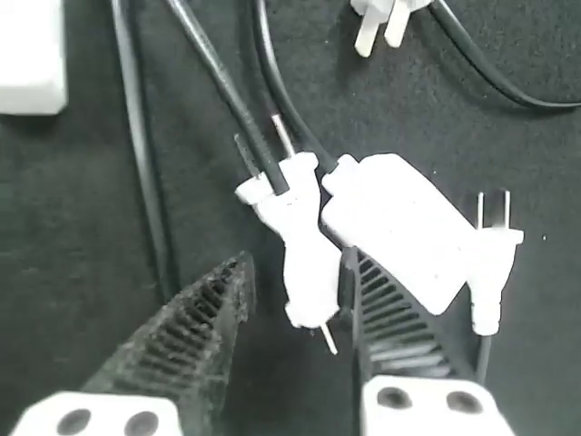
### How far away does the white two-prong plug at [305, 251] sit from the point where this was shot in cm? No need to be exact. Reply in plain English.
Roughly 12 centimeters.

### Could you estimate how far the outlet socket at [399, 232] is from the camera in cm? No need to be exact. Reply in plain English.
14 centimeters.

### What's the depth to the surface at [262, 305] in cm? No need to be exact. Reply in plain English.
Its depth is about 13 centimeters.

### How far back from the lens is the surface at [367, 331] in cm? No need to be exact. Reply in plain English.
Roughly 9 centimeters from the viewpoint.

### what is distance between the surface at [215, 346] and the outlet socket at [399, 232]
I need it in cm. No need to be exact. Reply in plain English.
They're about 7 centimeters apart.

